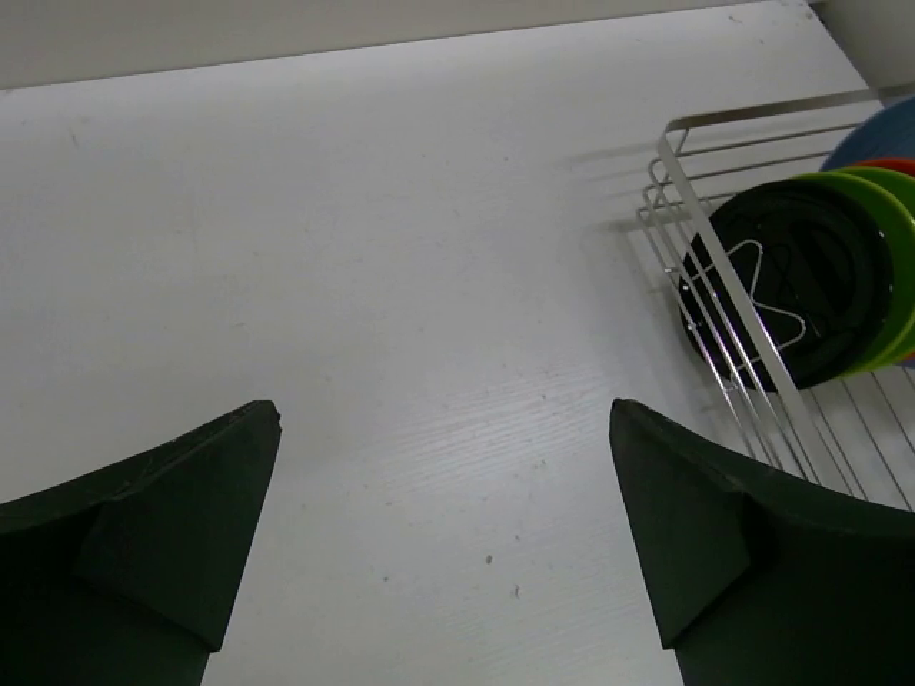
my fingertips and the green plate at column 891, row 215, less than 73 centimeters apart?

yes

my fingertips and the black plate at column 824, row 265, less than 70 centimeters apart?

yes

